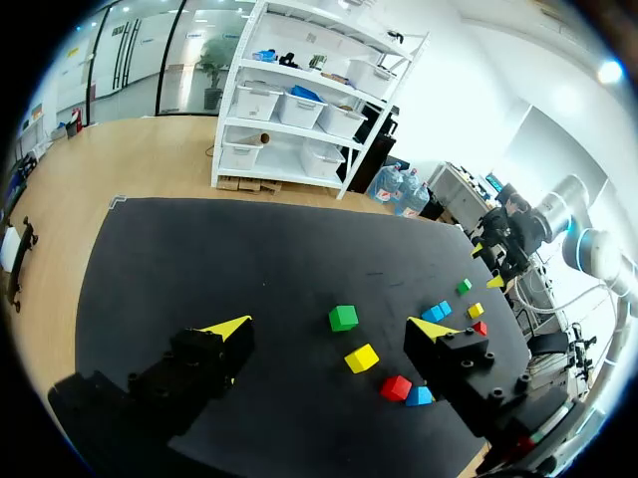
1. From this view, does the green cube at pixel (344, 319) appear wider than 6 cm? Write 1 for yes and 0 for no.
0
2. i want the yellow cube at pixel (362, 358) where the blue cube at pixel (420, 395) is. how far left/right, up/down and forward/back in camera terms? Report lengths in centimeters.
Right: 9.2 cm; down: 7.4 cm; back: 1.8 cm.
3. Given the blue cube at pixel (420, 395), is the green cube at pixel (344, 319) down or up from it in the picture?
Up.
4. From the small red cube at pixel (395, 390) to the green cube at pixel (344, 319): what is the 3D move in camera-relative left/right, up/down and forward/back? Report lengths in centimeters.
Left: 7.1 cm; up: 9.8 cm; forward: 5.5 cm.
